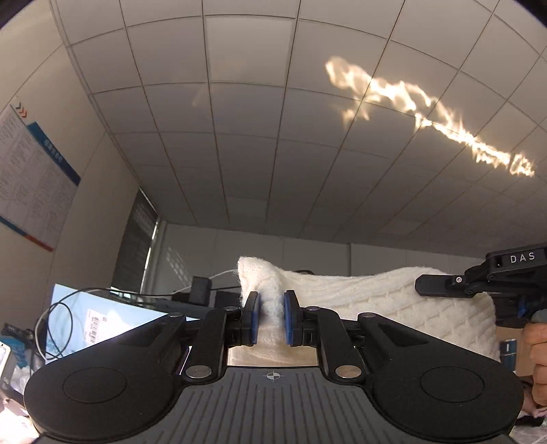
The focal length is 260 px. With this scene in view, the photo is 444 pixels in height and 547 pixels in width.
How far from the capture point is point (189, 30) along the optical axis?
1.22 meters

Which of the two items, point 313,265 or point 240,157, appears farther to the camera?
point 313,265

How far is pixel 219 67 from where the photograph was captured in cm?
153.9

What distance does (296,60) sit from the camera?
1460mm

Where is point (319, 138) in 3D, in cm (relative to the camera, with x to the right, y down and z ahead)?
(40.4, -88.4, 218.4)

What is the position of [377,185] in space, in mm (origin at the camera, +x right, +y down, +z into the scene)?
(1192, -572, 2762)

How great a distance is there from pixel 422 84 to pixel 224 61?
4.839 feet

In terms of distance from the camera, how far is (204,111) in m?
1.98

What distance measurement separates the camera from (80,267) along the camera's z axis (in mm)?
2078

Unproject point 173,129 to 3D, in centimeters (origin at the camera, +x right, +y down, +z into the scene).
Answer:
(-99.4, -103.7, 220.3)

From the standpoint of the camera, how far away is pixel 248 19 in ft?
3.83

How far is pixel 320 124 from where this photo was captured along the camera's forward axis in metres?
2.02

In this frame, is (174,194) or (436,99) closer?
(436,99)

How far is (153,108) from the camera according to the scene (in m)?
1.93

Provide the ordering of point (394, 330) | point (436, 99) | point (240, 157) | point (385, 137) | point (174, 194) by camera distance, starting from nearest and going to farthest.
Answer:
point (394, 330)
point (436, 99)
point (385, 137)
point (240, 157)
point (174, 194)

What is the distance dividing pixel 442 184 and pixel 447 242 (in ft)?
6.45

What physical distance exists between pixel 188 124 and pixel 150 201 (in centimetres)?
206.4

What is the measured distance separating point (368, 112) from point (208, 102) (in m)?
1.32

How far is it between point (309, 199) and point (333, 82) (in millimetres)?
1770

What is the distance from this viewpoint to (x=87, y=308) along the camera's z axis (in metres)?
0.42

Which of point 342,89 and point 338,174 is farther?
point 338,174

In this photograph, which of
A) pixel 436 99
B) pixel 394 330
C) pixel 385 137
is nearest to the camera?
pixel 394 330

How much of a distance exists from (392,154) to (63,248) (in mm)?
3298
